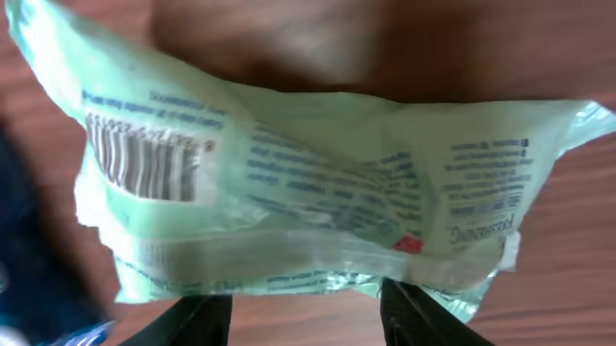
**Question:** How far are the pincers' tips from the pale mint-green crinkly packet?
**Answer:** 47 millimeters

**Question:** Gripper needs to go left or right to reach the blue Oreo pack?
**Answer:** left

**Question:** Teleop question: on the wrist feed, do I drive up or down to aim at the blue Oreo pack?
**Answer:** down

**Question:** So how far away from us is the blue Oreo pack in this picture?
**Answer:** 144 millimeters

